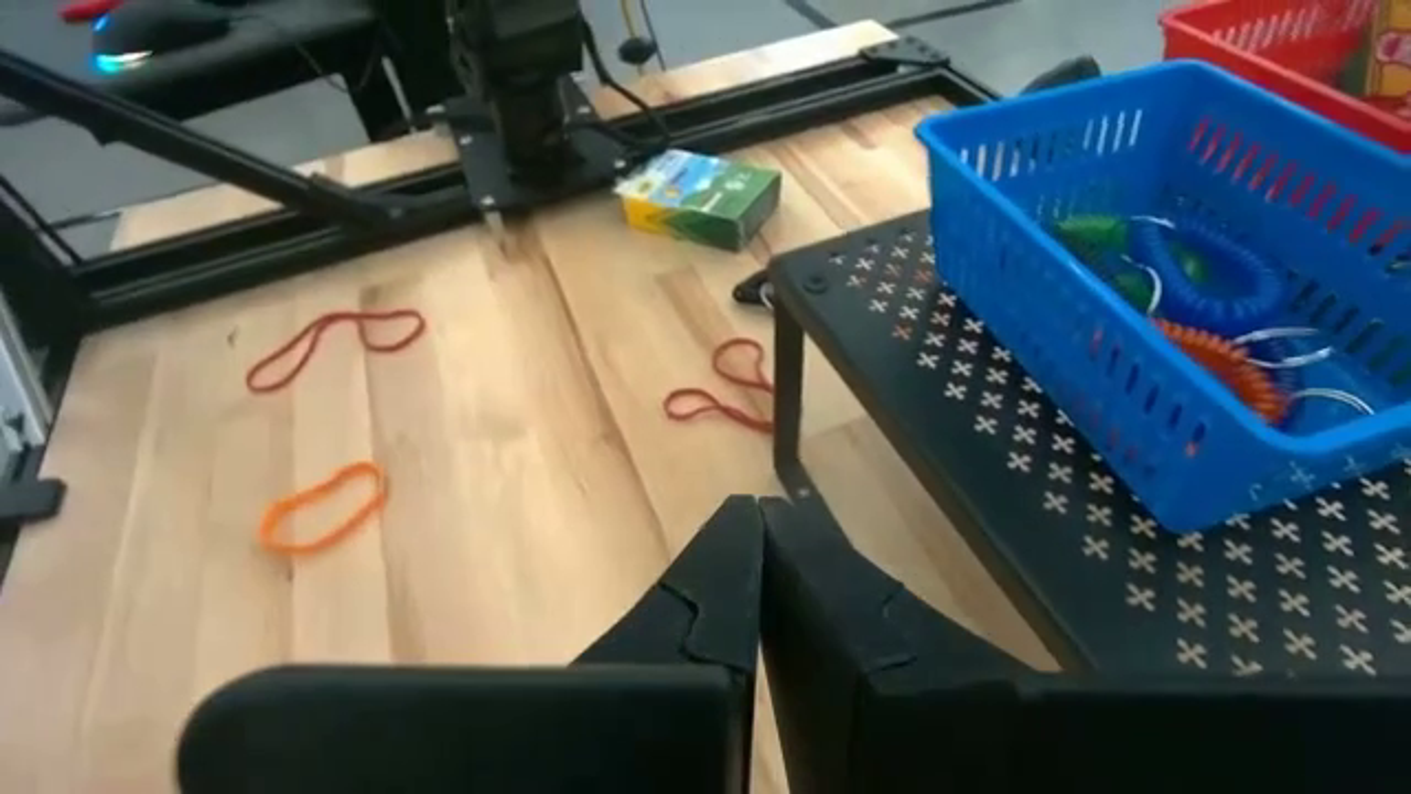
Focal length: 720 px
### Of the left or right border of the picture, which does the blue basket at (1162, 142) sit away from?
left

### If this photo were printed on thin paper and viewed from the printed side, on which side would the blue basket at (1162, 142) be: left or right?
right

